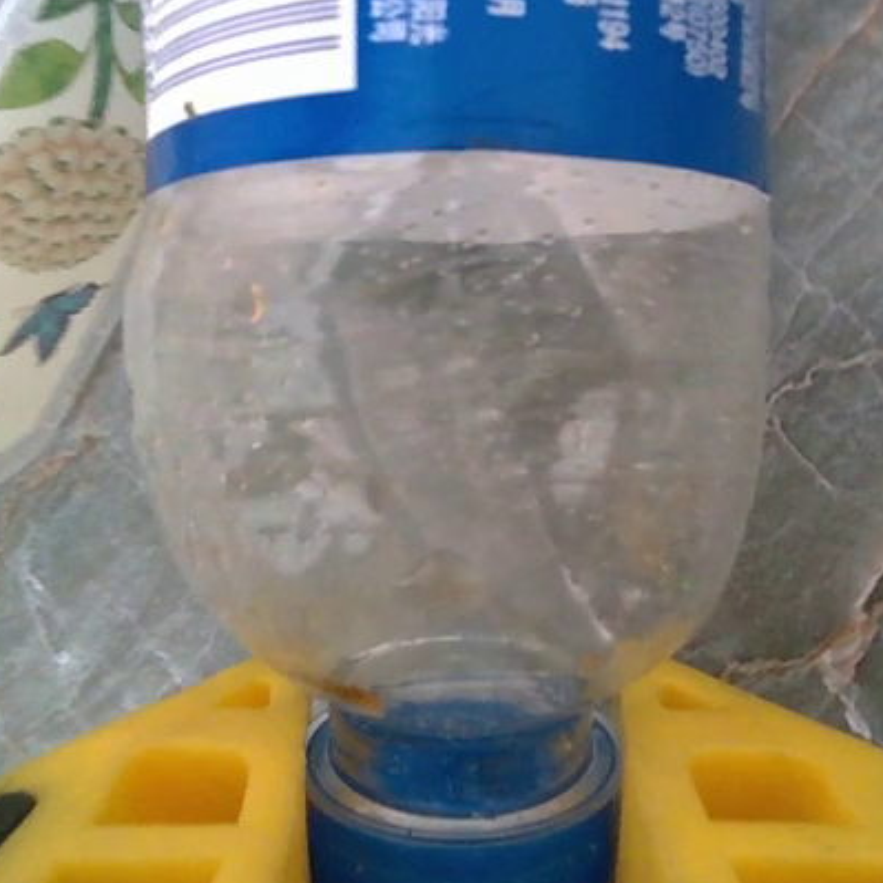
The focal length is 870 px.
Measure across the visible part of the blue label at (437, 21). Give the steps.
Real span ~ 5.0 cm
Edges: (149, 22), (762, 20)
Span in pixels = sqrt((762 - 149)**2 + (22 - 20)**2) = 613 px
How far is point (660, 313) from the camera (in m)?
0.066
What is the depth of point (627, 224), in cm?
6.4
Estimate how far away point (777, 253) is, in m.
0.105
